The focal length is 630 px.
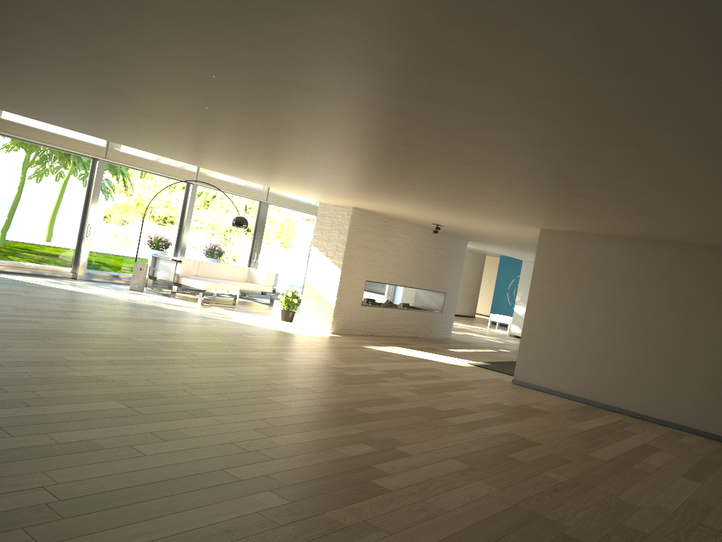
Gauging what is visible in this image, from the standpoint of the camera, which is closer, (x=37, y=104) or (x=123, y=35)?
(x=123, y=35)

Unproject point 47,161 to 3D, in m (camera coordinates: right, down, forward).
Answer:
(-5.03, -1.63, 10.03)

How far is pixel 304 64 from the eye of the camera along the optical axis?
2.81 metres

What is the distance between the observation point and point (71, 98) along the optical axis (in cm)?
469

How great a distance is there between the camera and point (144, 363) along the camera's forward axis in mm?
5120

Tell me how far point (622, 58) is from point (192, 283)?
9.11 metres

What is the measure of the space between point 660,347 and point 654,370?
253 millimetres

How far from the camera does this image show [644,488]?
4.10 meters

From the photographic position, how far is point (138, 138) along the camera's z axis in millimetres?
6230

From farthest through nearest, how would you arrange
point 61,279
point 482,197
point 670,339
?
point 61,279 → point 670,339 → point 482,197

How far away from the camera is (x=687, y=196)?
4188mm

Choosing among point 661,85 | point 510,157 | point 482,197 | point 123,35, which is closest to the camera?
point 661,85

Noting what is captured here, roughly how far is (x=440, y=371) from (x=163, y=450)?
193 inches

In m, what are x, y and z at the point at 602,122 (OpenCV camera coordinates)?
(1.11, -0.64, 2.87)

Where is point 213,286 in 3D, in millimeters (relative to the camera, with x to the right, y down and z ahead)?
(-2439, 395, 10325)

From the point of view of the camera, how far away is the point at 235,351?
6444 millimetres

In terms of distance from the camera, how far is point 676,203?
4.51 meters

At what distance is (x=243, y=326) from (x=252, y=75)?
227 inches

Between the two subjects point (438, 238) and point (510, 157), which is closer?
point (510, 157)

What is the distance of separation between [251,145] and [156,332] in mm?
2603

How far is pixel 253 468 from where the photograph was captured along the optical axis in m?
3.18

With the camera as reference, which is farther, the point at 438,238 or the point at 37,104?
the point at 438,238

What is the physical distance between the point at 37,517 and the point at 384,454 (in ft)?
6.74
